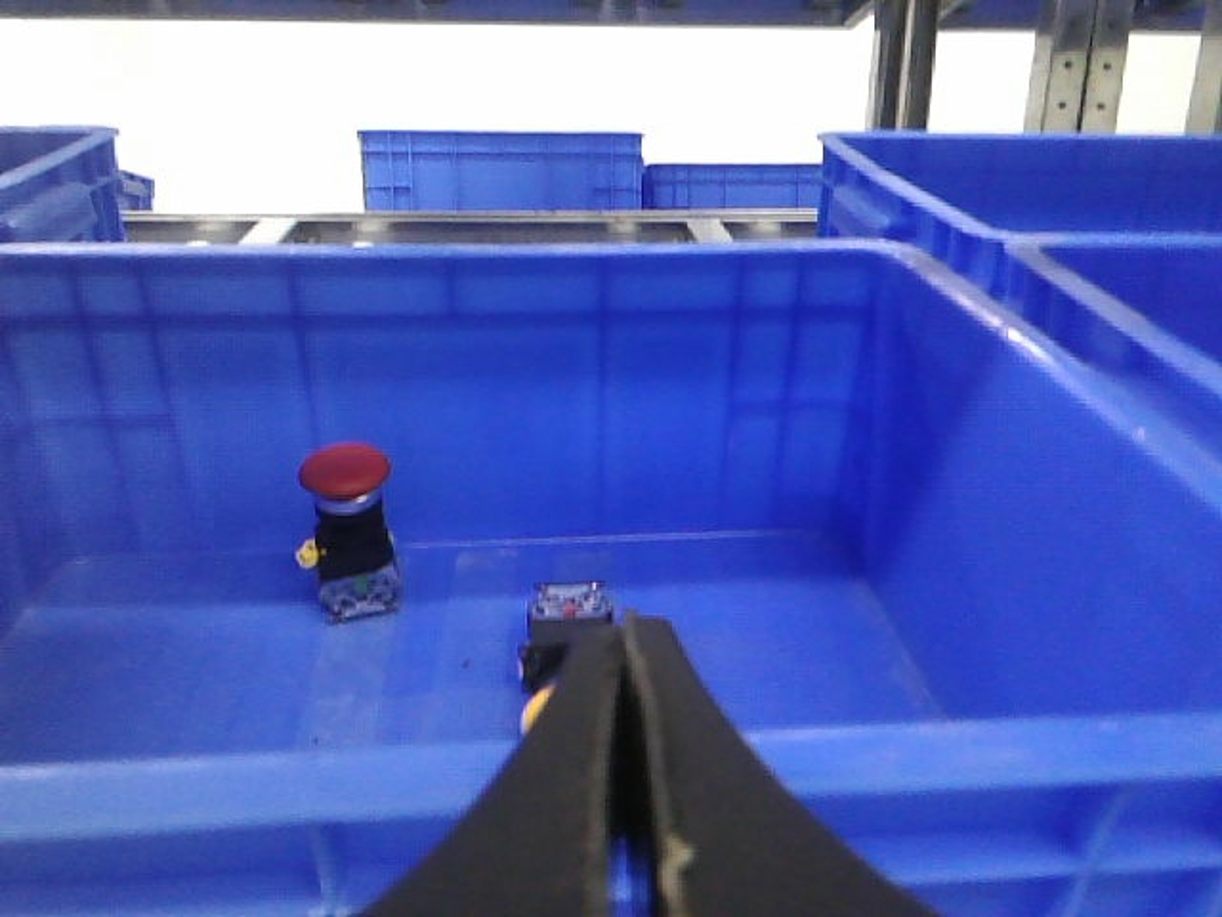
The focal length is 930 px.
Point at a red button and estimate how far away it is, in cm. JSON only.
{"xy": [346, 469], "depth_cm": 39.9}
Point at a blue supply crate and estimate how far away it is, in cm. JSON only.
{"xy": [417, 170], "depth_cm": 122.4}
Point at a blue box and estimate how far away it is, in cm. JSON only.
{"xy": [905, 191], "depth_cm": 53.2}
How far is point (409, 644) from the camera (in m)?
0.411
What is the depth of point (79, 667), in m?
0.393
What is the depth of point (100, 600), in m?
0.432
